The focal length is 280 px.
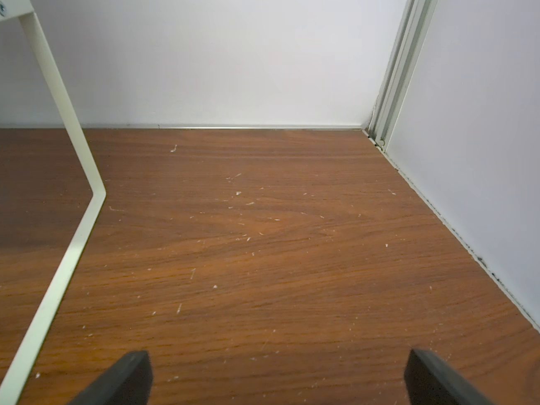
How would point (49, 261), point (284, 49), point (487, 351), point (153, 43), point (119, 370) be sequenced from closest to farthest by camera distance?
point (119, 370) → point (487, 351) → point (49, 261) → point (153, 43) → point (284, 49)

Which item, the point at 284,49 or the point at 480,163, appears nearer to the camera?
the point at 480,163

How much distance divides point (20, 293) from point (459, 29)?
546 millimetres

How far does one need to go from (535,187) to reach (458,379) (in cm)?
31.0

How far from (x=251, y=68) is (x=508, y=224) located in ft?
1.288

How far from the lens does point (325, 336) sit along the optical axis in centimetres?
20.5

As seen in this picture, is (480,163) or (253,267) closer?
(253,267)

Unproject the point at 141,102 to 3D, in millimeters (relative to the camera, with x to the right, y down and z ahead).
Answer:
(-203, -148, 441)

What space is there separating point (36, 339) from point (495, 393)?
313mm

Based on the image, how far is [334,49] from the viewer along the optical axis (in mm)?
453

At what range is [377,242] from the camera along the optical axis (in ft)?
0.943

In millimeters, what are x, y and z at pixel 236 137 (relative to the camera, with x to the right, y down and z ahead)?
(-53, -97, 444)

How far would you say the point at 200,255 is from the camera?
256 millimetres

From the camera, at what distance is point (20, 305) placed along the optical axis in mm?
208

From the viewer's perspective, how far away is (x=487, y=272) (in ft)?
0.881

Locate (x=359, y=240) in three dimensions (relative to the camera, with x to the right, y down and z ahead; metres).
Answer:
(0.092, 0.037, 0.288)

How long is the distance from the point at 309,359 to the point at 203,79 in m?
0.400

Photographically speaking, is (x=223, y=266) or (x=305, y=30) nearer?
(x=223, y=266)

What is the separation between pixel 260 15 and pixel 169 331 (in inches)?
15.85

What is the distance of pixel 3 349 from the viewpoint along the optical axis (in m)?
0.184

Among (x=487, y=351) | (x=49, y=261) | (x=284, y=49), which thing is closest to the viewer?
(x=487, y=351)

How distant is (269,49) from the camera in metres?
0.435

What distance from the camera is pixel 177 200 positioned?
0.315m
